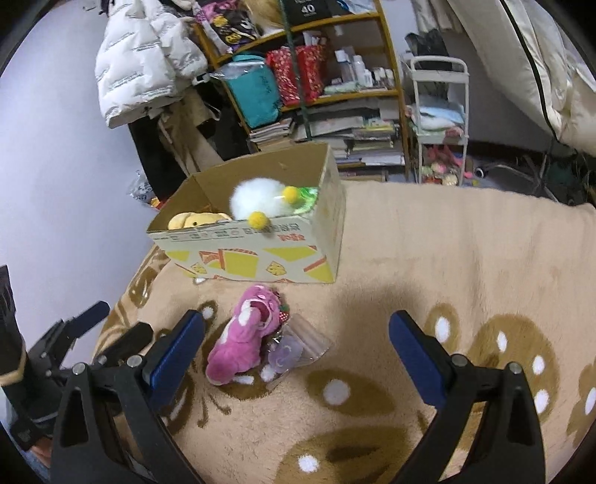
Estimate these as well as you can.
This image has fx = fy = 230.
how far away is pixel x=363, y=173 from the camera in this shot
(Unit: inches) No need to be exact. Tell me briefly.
Looks like 39 inches.
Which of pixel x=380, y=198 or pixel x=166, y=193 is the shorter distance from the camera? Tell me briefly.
pixel x=380, y=198
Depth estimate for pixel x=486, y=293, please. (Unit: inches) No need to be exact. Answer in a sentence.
The depth is 8 inches.
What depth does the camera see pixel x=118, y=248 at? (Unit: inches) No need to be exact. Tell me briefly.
Roughly 37 inches.
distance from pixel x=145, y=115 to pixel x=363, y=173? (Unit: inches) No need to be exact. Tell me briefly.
About 39 inches, straight-line.
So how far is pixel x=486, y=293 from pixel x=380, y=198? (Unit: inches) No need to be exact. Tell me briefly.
roughly 8 inches
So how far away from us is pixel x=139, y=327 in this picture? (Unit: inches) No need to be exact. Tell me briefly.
Somewhere near 5 inches.
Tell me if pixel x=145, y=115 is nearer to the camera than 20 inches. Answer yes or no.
no
